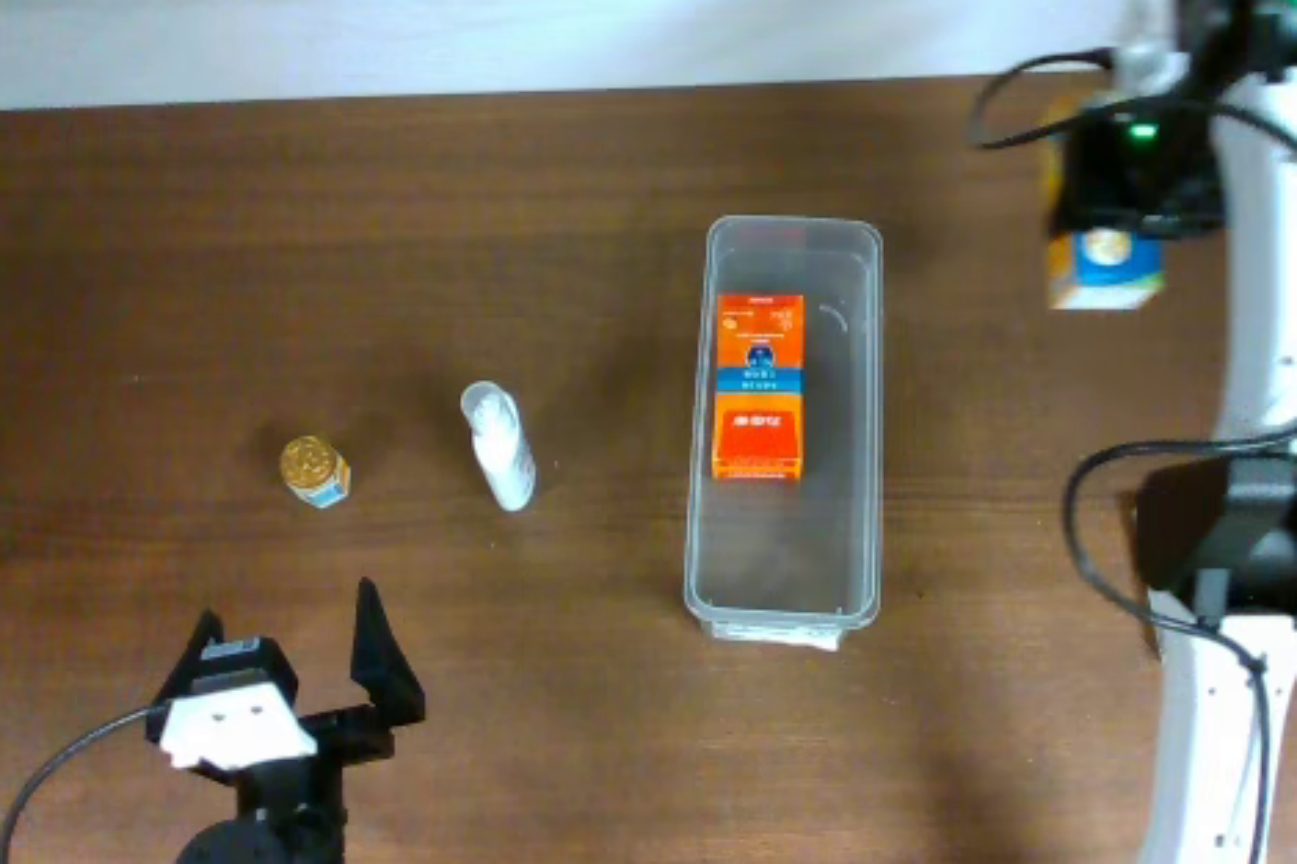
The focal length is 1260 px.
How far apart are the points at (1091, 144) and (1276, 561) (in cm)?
28.0
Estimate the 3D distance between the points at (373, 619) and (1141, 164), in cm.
52.8
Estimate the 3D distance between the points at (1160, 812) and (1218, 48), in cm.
40.5
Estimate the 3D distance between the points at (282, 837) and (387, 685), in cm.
12.8
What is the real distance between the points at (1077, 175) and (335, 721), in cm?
54.4
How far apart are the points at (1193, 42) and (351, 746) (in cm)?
58.4
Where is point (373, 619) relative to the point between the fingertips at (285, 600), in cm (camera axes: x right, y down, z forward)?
5.6, 1.1, -0.9
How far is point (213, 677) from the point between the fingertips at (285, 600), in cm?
6.3
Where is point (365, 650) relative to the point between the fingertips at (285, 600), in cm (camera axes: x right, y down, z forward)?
6.3, 2.2, -5.4
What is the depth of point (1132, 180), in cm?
75.0
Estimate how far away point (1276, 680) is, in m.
0.638
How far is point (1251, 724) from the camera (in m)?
0.645
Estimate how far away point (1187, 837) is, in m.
0.666
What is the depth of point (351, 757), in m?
0.739
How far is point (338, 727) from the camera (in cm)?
69.1
